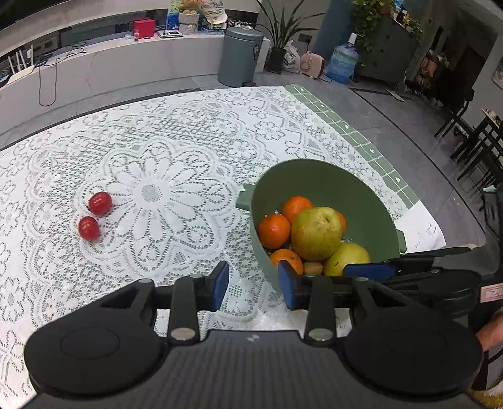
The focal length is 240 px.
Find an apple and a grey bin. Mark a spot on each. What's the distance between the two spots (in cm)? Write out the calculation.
Apple: pixel (317, 227), depth ≈ 24.9 cm
Grey bin: pixel (241, 43), depth ≈ 118.4 cm
Difference in the image plane ≈ 105.8 cm
Depth difference = 118.4 - 24.9 = 93.5 cm
Distance = √(difference in the image plane² + depth difference²) = √(105.8² + 93.5²) = 141.2 cm
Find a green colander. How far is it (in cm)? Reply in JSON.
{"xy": [327, 185], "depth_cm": 33.2}
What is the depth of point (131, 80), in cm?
120.4
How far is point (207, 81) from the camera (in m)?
1.434
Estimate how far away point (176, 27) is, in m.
1.218
